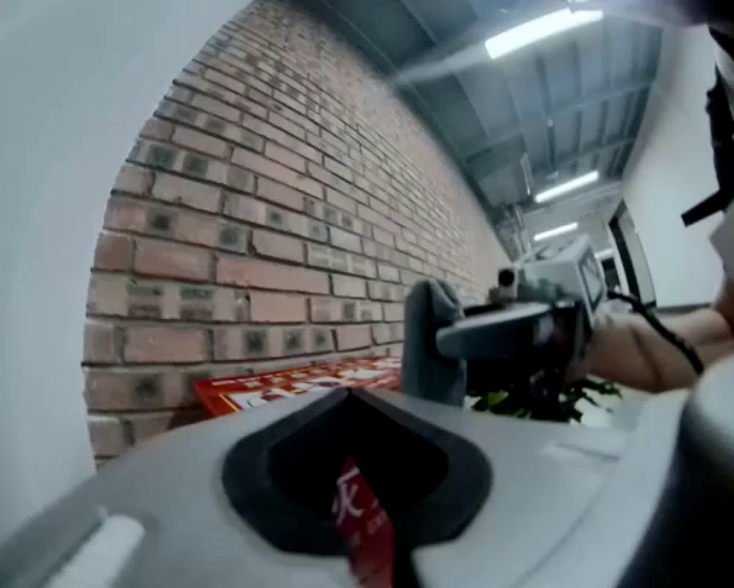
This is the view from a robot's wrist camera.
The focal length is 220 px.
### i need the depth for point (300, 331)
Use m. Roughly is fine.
Looks like 0.40 metres.

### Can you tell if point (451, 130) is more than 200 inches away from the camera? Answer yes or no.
no

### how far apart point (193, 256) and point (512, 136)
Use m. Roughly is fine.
Straight line: 3.19 metres.

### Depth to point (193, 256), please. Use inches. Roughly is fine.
Estimated at 11 inches.

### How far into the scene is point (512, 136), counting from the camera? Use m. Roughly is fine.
Looks like 2.02 metres.

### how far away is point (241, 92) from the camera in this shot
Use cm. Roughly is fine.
The depth is 36 centimetres.

